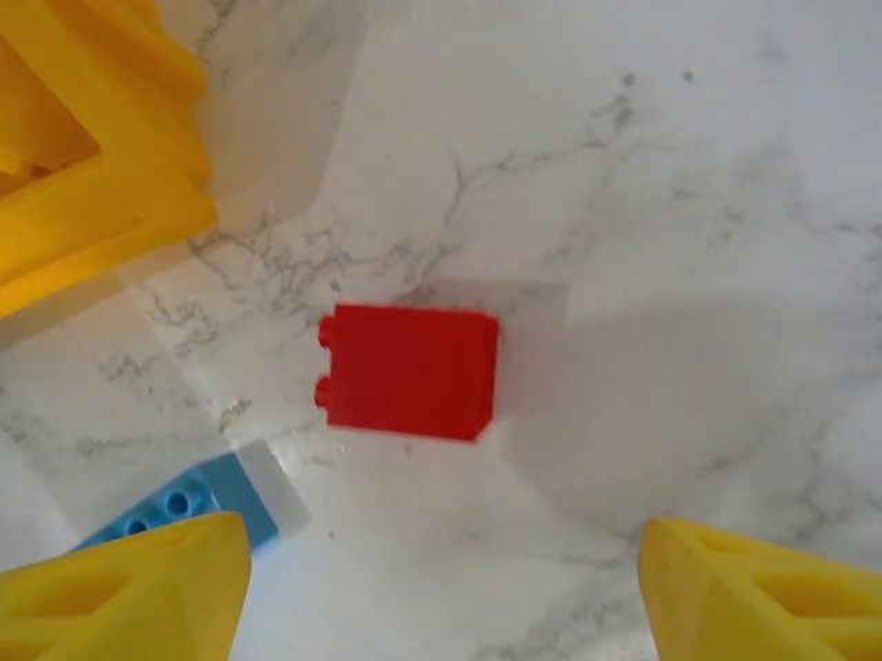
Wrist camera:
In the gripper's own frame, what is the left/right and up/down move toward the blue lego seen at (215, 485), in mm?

Left: 68 millimetres and down: 35 millimetres.

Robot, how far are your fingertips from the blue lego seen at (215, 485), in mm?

~95 millimetres.

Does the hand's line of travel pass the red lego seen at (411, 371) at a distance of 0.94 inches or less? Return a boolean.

True

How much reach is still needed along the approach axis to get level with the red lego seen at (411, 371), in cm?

~4.6 centimetres.

